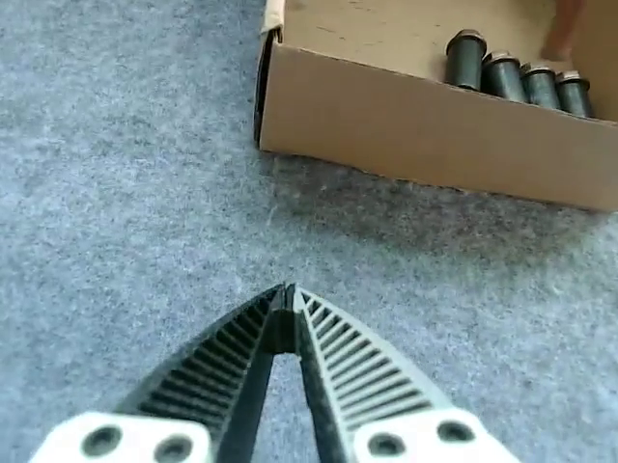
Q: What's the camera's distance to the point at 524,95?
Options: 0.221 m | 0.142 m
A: 0.221 m
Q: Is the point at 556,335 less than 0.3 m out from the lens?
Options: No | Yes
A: Yes
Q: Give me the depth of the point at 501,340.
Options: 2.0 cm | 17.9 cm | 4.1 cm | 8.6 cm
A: 17.9 cm
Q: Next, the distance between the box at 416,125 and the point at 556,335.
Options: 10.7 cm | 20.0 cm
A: 10.7 cm
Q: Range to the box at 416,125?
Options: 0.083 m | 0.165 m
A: 0.165 m
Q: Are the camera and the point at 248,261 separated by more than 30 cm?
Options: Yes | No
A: No
